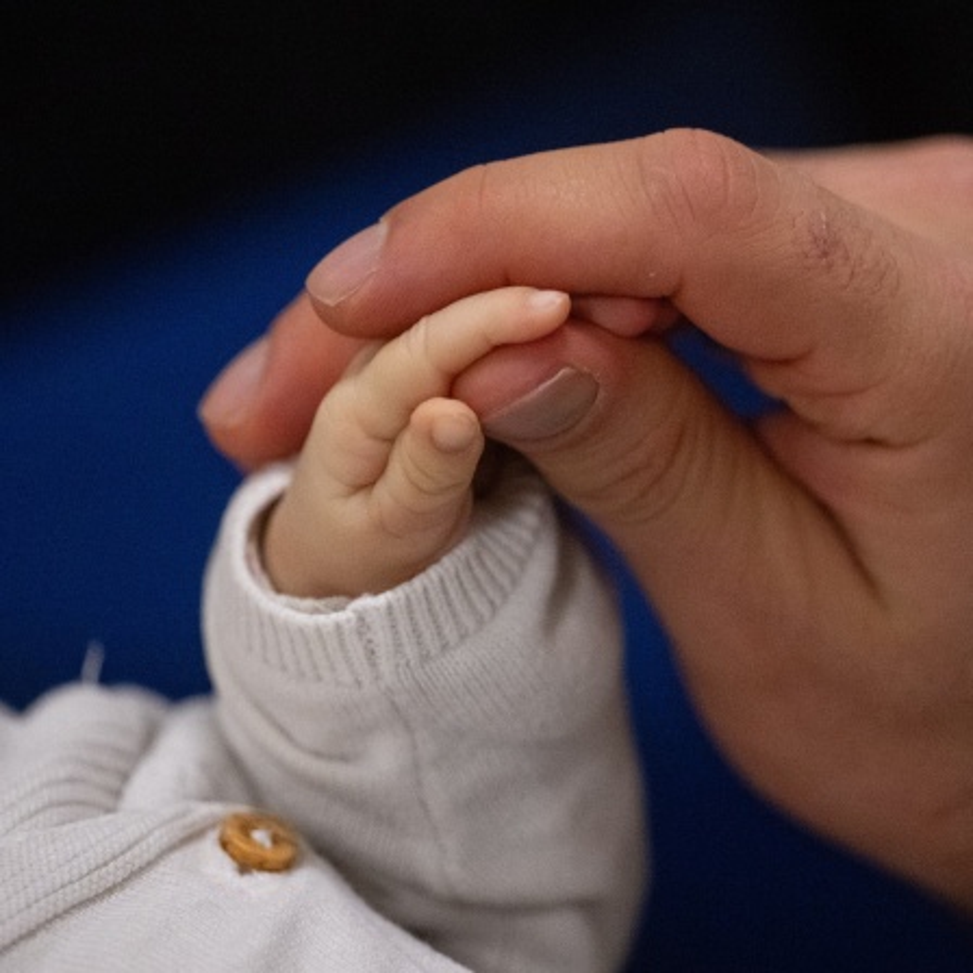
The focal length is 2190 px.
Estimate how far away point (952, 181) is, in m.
0.376
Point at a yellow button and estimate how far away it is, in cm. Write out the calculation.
Pixel: (259, 841)
Edge pixels: (220, 828), (296, 854)
Size in pixels = sqrt((296 - 220)^2 + (854 - 828)^2) = 80 px
Actual size: about 1.2 cm
Distance = focal length * actual size / size in pixels = 2190 * 1.2 / 80 = 32.9 cm
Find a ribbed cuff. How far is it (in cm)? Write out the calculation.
Pixel: (368, 620)
Edge pixels: (207, 624), (554, 528)
Size in pixels = sqrt((554 - 207)^2 + (624 - 528)^2) = 360 px
Actual size: about 5.4 cm
Distance = focal length * actual size / size in pixels = 2190 * 5.4 / 360 = 32.9 cm
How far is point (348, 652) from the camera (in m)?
0.324
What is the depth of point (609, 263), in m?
0.304
